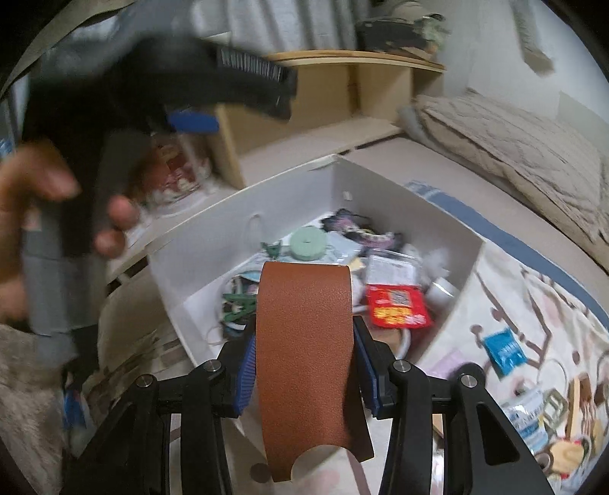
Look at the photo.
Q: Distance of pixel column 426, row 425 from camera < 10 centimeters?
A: yes
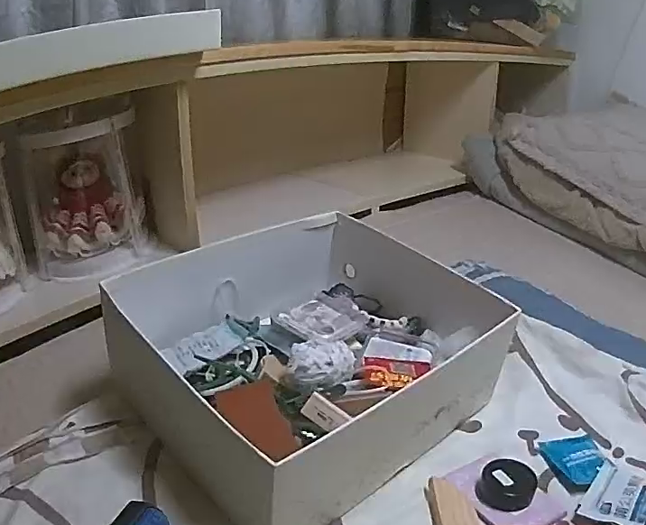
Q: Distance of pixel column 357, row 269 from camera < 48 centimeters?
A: no
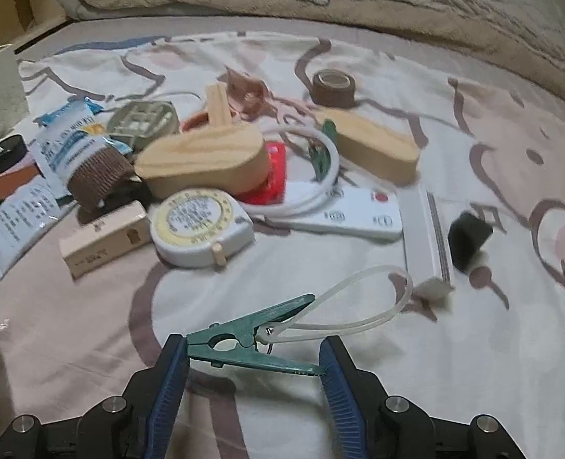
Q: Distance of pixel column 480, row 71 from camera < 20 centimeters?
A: no
